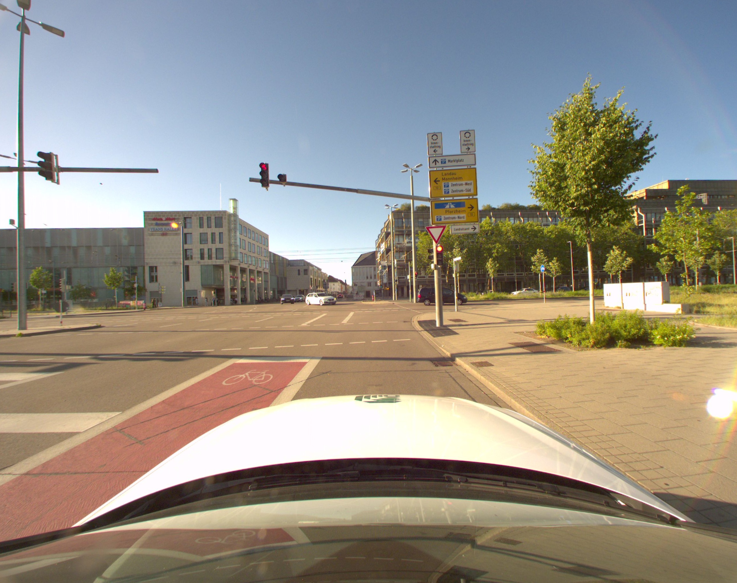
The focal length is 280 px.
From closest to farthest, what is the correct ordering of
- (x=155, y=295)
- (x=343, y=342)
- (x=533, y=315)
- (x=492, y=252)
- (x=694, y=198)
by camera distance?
(x=343, y=342) → (x=533, y=315) → (x=694, y=198) → (x=492, y=252) → (x=155, y=295)

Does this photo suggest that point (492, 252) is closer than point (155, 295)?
Yes

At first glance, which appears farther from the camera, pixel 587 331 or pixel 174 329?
pixel 174 329

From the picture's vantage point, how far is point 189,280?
2398 inches

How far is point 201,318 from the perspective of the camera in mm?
18384

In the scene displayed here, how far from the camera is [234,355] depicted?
6795 mm

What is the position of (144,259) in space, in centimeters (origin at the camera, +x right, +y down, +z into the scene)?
(-4993, -655, 6014)

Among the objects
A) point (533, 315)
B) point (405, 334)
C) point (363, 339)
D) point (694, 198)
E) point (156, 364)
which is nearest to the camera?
point (156, 364)

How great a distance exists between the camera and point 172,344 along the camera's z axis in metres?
8.61

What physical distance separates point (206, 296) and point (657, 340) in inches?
2868

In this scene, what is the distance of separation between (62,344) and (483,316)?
16157 millimetres

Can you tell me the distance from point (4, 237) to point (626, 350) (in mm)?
98851

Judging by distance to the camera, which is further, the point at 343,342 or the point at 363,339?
the point at 363,339

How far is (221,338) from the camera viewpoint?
30.5 feet

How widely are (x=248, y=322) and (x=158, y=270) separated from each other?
6131cm

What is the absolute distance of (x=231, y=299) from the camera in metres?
75.5

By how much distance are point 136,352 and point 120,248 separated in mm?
72589

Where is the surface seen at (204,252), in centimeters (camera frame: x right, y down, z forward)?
(-3767, -822, 6126)

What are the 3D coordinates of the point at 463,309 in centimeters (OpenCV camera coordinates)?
(656, 140, 2025)

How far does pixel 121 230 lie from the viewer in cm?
6003

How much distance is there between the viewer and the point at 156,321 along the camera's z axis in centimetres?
1678

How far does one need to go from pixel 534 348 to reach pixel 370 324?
7348 mm

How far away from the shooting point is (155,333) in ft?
35.7
